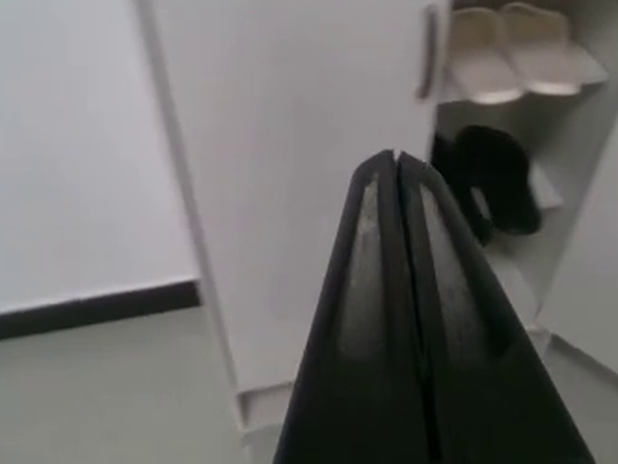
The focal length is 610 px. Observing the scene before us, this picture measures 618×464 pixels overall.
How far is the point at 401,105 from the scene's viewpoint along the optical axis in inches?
19.31

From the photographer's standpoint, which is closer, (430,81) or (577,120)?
(430,81)

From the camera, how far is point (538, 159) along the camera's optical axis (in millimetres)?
774

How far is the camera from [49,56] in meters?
0.665

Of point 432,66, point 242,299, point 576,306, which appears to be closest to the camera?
point 432,66

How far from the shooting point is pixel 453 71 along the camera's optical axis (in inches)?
22.90

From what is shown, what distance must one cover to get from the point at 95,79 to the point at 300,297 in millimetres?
337

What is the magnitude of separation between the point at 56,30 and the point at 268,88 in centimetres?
32.4

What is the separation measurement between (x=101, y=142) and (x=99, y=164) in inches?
1.39

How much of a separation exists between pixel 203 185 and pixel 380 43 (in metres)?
0.182

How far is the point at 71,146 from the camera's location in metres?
0.754

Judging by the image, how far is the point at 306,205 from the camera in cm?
55.0

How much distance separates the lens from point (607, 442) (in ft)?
2.814

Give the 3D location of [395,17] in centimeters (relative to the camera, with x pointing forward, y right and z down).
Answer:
(42.9, 6.3, -15.5)

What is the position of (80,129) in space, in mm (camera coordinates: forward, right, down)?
(739, -271, -123)

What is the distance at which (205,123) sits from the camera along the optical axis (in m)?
0.459

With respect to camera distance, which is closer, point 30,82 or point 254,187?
point 254,187

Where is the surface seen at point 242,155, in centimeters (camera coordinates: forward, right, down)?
(49.1, -5.2, -6.2)

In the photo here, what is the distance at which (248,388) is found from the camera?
76.2 cm

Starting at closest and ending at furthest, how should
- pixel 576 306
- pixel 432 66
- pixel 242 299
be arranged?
pixel 432 66 < pixel 242 299 < pixel 576 306

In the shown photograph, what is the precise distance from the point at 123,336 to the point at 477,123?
0.628m

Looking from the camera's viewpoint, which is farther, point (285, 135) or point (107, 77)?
point (107, 77)

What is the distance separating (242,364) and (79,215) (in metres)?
0.314
